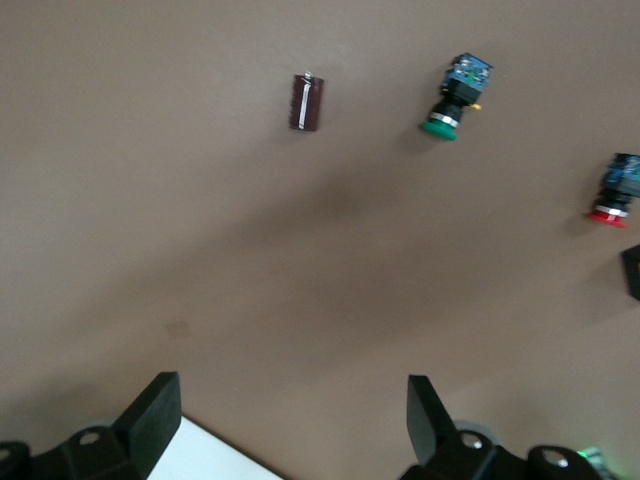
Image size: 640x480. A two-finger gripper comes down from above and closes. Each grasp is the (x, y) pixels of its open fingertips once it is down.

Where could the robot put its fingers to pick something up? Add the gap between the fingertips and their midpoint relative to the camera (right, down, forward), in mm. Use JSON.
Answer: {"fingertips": [[281, 100], [331, 106]], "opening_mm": 51, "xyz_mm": [-17, -142, 397]}

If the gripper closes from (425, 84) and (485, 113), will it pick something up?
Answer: Yes

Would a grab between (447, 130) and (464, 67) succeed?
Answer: No

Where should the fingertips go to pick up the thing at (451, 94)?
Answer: [[429, 86], [481, 112]]

